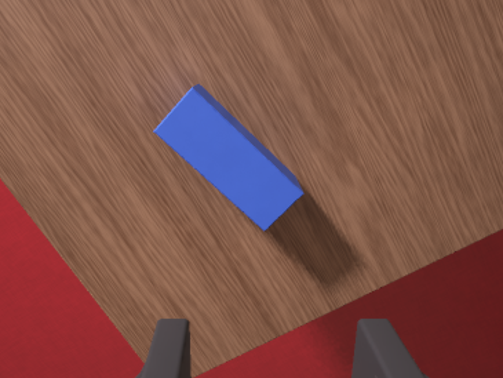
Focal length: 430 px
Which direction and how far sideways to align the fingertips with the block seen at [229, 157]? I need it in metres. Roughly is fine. Maybe 0.01 m to the left.
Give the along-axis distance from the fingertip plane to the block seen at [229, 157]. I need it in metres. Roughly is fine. 0.24 m ahead.
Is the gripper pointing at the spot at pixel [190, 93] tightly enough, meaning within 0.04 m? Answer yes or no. no
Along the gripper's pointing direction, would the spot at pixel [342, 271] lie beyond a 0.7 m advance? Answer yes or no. no
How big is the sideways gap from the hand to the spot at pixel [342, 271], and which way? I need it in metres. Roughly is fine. 0.10 m to the right to line up with the spot at pixel [342, 271].
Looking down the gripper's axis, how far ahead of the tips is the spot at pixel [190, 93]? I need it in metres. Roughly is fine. That'd be 0.24 m.
